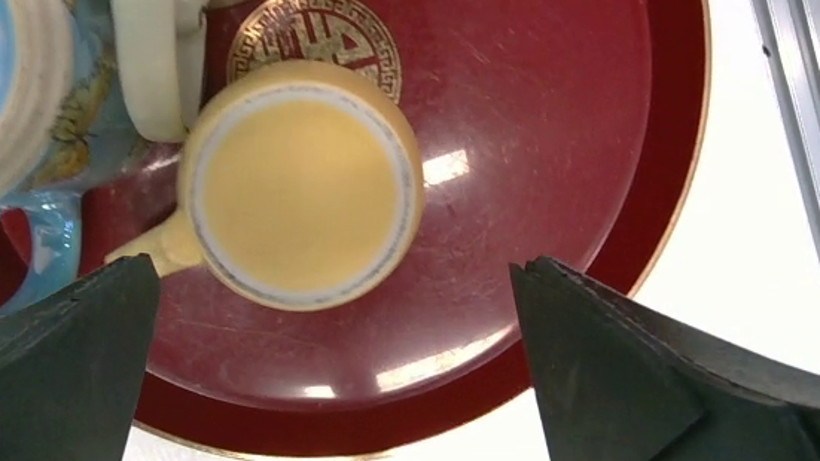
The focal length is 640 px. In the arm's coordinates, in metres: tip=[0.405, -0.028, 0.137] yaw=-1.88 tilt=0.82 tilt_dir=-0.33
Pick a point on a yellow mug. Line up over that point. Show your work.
Yellow mug: pixel (299, 198)
Going straight down, the gripper lands at: (332, 258)
Gap right in the picture ≈ -0.008 m
Gap up in the picture ≈ 0.015 m
Picture right, in the arm's axes = (cos(yaw), sin(yaw)) = (cos(-1.88), sin(-1.88)) = (-0.304, -0.953)
Picture up, in the arm's axes = (-sin(yaw), cos(yaw)) = (0.953, -0.304)
Move = gap right × picture right + gap up × picture up = -0.008 × (-0.304, -0.953) + 0.015 × (0.953, -0.304) = (0.017, 0.003) m
New position = tip + move = (0.405, -0.028) + (0.017, 0.003) = (0.422, -0.025) m
Length of the move = √(0.017² + 0.003²) = 0.017 m
Lined up before moving (within 0.02 m)? 0.017 < 0.02, so yes
